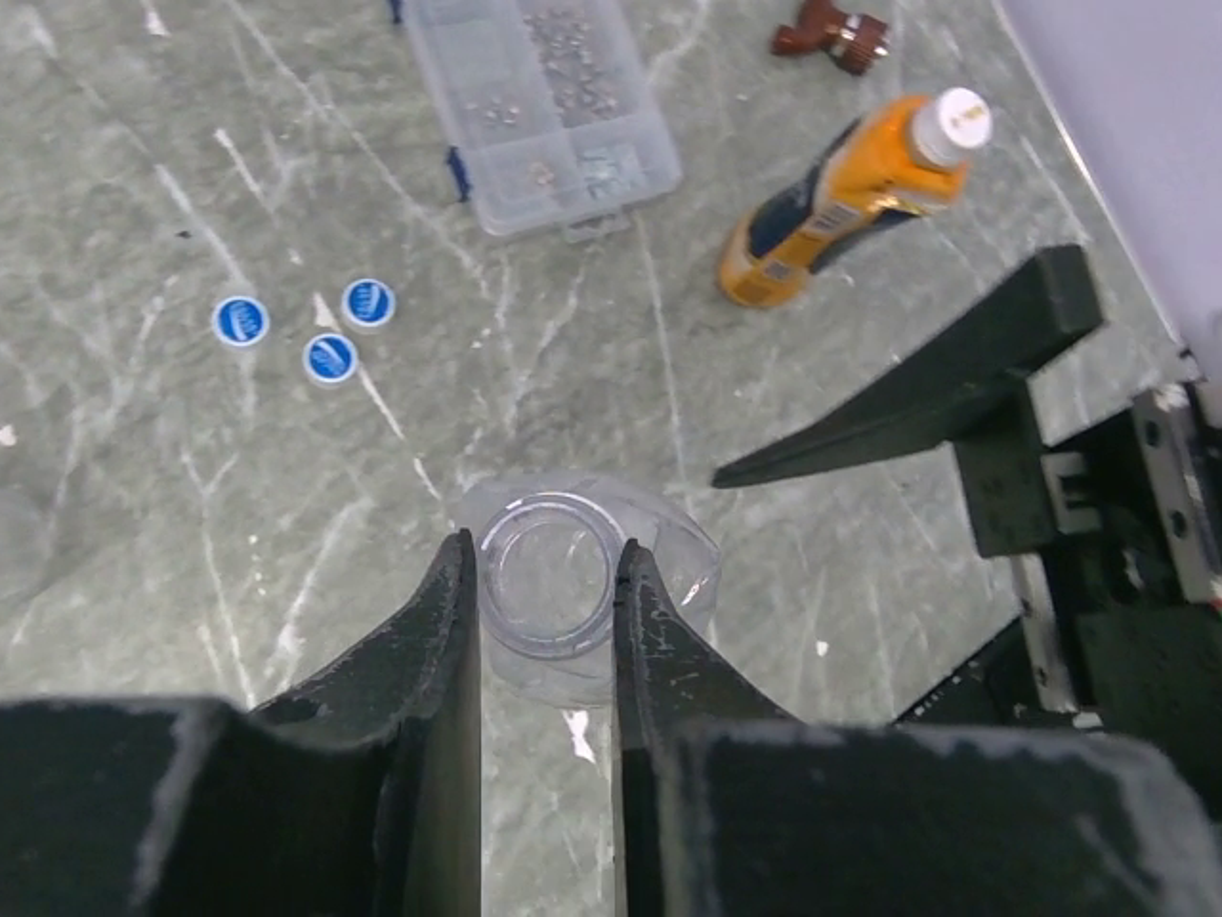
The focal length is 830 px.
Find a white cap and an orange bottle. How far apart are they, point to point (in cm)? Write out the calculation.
White cap: pixel (951, 128), depth ~ 37.2 cm
Orange bottle: pixel (883, 176), depth ~ 40.2 cm
Offset in the image plane ~ 2.4 cm
Depth offset = 40.2 - 37.2 = 3.0 cm
Straight-line distance = sqrt(offset in the image plane**2 + depth offset**2) = sqrt(2.4**2 + 3.0**2) = 3.8 cm
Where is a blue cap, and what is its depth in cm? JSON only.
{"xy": [237, 316], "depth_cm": 46.2}
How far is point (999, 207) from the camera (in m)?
0.66
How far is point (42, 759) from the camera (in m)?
0.03
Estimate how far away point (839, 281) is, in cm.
60.2
